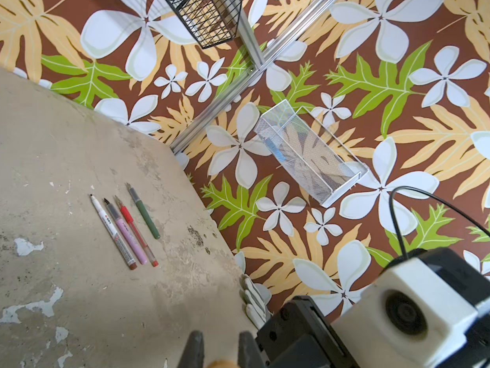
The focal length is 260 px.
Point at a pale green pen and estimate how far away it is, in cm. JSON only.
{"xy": [133, 193], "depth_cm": 51.7}
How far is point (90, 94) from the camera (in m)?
0.613
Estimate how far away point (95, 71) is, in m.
0.580
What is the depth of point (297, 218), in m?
0.766
